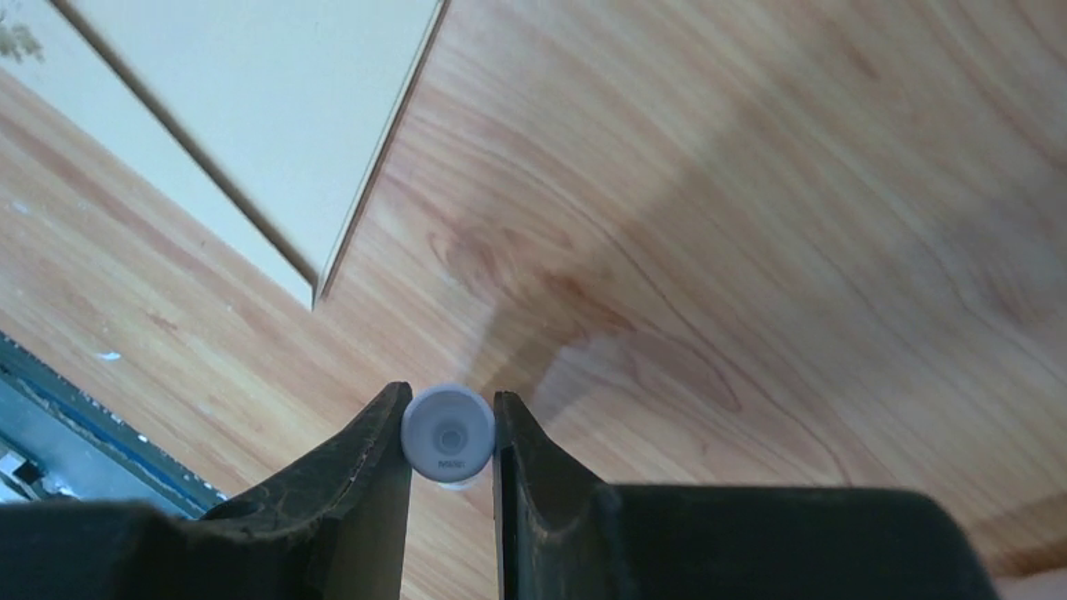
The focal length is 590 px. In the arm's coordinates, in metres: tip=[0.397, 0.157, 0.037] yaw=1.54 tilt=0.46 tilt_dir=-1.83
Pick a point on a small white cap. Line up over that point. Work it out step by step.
Small white cap: pixel (447, 420)
Where the gripper would land: (488, 344)
Offset right in the image ~ 0.010 m (as if seen from straight overhead; perspective puts the point's pixel left of the landing spot)
Offset up in the image ~ 0.021 m (as if seen from straight overhead; perspective puts the point's pixel below the landing spot)
Image right, in the arm's axes = (cos(yaw), sin(yaw)) = (cos(1.54), sin(1.54)) = (0.031, 1.000)
Image up, in the arm's axes = (-sin(yaw), cos(yaw)) = (-1.000, 0.031)
Move = offset right * image right + offset up * image up = 0.010 * (0.031, 1.000) + 0.021 * (-1.000, 0.031) = (-0.021, 0.011) m
New position = tip + move = (0.397, 0.157) + (-0.021, 0.011) = (0.376, 0.168) m
Length of the move = sqrt((-0.021)**2 + 0.011**2) = 0.024 m
Already lined up (within 0.02 m)? 0.024 >= 0.02, so no
